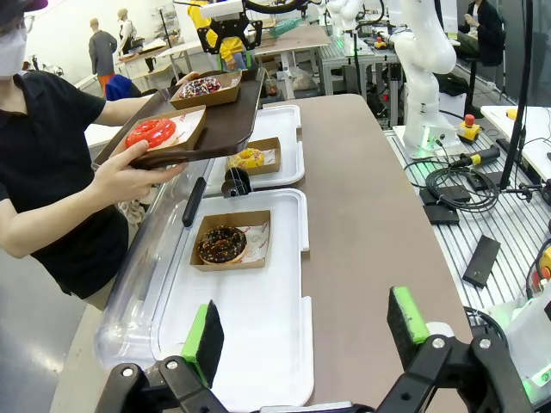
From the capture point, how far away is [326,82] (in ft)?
7.710

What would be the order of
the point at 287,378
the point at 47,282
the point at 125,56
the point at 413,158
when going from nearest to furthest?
the point at 287,378 → the point at 413,158 → the point at 47,282 → the point at 125,56

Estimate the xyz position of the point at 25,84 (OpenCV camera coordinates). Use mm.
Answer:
(-525, -266, 466)

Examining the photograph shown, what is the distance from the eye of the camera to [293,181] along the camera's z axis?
697 millimetres

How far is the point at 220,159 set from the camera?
0.827 m

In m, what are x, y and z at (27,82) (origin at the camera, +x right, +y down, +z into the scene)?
(-0.529, -0.275, 0.473)

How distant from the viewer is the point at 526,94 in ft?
1.669

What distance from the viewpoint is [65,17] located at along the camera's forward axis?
10.198 ft

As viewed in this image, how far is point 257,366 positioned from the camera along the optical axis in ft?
1.333

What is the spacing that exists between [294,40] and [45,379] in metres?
2.833

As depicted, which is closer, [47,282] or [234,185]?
[234,185]

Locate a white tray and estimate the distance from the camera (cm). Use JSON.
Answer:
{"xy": [284, 345], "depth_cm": 42.8}

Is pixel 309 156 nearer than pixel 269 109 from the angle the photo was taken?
Yes

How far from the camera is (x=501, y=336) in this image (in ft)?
1.481

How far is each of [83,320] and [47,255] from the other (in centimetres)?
127.4

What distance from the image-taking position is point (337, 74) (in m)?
3.329

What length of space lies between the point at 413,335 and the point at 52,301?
2298 mm

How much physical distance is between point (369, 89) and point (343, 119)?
2253 mm
